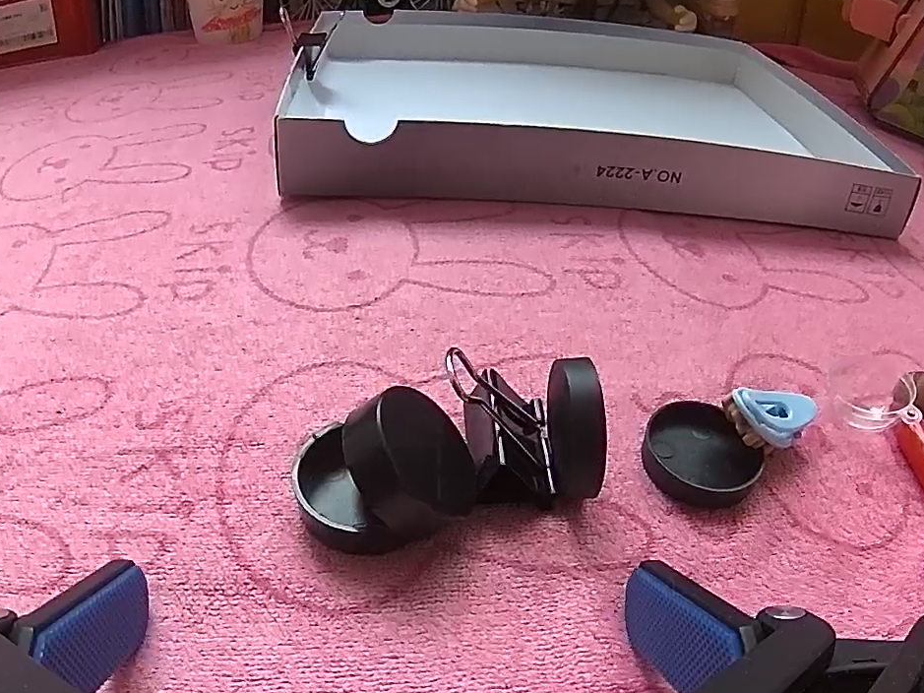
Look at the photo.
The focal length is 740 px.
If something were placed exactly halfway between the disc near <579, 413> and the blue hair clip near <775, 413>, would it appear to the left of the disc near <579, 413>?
No.

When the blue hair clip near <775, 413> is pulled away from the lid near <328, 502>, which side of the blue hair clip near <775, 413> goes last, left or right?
Left.

